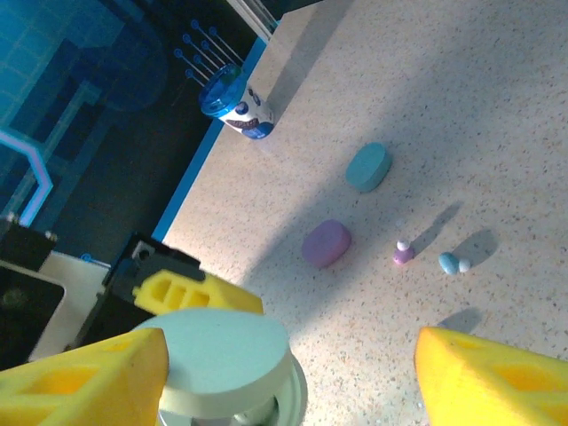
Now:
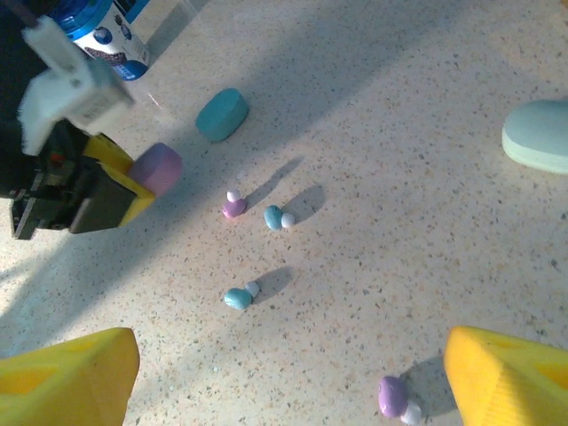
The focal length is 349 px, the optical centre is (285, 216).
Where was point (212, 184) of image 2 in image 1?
[371, 232]
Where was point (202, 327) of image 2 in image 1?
[396, 366]
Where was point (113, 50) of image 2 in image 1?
[249, 117]
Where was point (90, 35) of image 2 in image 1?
[233, 110]
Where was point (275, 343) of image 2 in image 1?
hidden
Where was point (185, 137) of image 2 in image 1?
[330, 188]
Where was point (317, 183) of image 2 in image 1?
[485, 227]
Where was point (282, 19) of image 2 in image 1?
[403, 67]
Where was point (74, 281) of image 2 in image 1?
hidden
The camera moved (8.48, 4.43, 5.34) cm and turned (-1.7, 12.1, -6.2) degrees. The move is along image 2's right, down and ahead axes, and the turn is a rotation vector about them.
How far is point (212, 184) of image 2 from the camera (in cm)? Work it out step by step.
Same point in image 1: (371, 232)
Lens distortion: small
With the camera's turn undone = (371, 232) rotated by (1.7, -12.1, 6.2) degrees = (294, 226)
Parallax in x = 294 - 212 = 82 px
Pixels from centre = 294 - 285 = 9 px
Depth = (focal length × move right - pixels from centre × move ahead) / parallax = (349 × 8.48 - 9 × 5.34) / 82 = (2959.52 - 48.06) / 82 = 2911.46 / 82 = 35.5 cm
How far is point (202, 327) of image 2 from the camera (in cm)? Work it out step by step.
Same point in image 1: (396, 366)
Lens distortion: small
With the camera's turn undone = (396, 366) rotated by (1.7, -12.1, 6.2) degrees = (303, 355)
Parallax in x = 303 - 202 = 101 px
Pixels from centre = 303 - 285 = 18 px
Depth = (focal length × move right - pixels from centre × move ahead) / parallax = (349 × 8.48 - 18 × 5.34) / 101 = (2959.52 - 96.12) / 101 = 2863.4 / 101 = 28.4 cm
